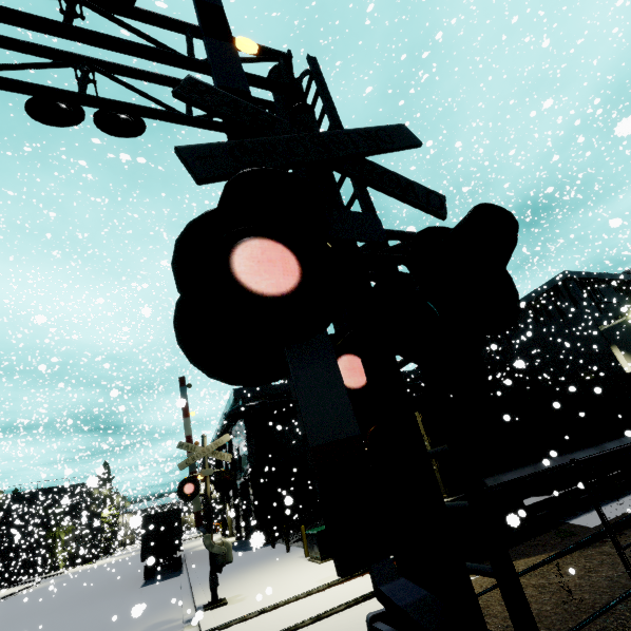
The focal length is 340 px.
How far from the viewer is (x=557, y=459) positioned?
439 inches

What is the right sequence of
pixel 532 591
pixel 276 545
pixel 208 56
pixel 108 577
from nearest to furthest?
1. pixel 208 56
2. pixel 532 591
3. pixel 276 545
4. pixel 108 577

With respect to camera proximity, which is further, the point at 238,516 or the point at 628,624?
the point at 238,516

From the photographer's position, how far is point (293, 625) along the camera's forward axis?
6899 millimetres

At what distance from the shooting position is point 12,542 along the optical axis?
49.7m

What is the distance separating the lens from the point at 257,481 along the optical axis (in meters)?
23.6

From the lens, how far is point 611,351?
28885 millimetres

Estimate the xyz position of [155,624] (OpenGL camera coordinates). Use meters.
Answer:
(-5.27, -10.20, -10.99)

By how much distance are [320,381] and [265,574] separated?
15245mm

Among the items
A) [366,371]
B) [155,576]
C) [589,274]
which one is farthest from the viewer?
[589,274]

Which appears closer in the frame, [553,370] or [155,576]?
[155,576]

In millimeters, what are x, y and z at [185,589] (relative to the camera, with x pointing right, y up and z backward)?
(-5874, -12369, -15031)

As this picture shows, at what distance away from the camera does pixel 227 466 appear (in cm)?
3337

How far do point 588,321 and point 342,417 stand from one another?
38172 mm

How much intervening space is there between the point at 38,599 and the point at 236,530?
14540mm

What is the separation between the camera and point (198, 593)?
12.4 m

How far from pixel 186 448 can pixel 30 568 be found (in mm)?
61640

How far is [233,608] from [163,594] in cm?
885

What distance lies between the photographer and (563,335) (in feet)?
108

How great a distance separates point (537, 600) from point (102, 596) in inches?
936

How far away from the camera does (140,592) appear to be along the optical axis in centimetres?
1748

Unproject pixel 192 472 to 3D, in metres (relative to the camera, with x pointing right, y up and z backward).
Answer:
(-4.32, -5.52, -11.81)

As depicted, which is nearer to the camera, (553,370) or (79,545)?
(553,370)
